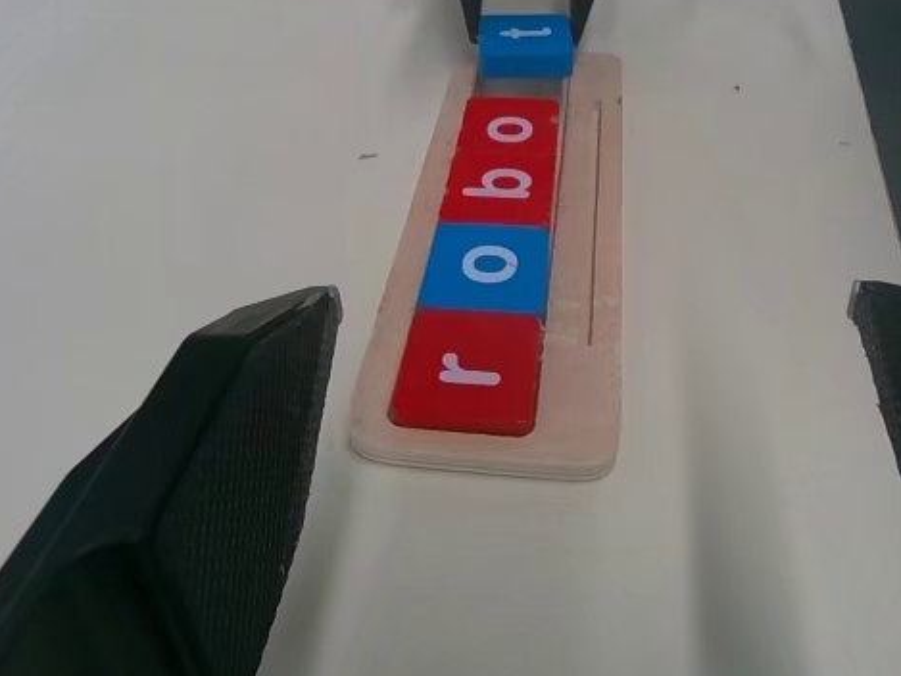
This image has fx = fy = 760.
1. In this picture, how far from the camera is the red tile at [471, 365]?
18.0cm
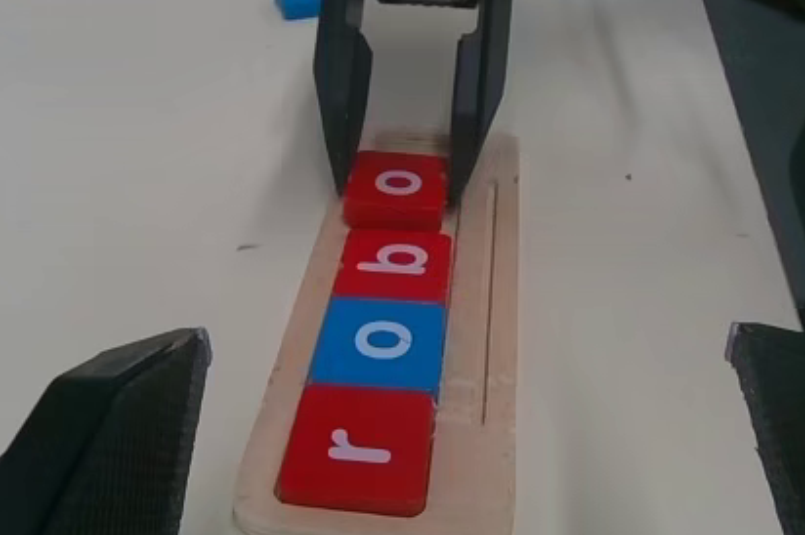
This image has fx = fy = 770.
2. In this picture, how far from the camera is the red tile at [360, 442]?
17.2cm
